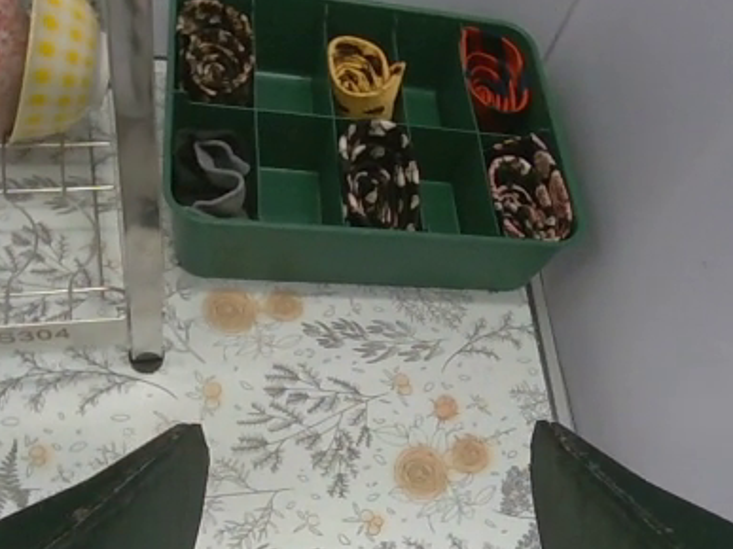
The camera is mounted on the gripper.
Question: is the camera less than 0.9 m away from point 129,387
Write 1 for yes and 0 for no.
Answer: 1

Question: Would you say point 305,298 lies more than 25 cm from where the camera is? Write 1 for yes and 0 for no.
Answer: 1

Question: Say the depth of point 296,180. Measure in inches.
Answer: 24.4 in.

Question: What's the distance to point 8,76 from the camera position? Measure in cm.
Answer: 47.6 cm.

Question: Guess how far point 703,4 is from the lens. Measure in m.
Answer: 0.504 m.

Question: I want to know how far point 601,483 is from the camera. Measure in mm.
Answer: 103 mm.

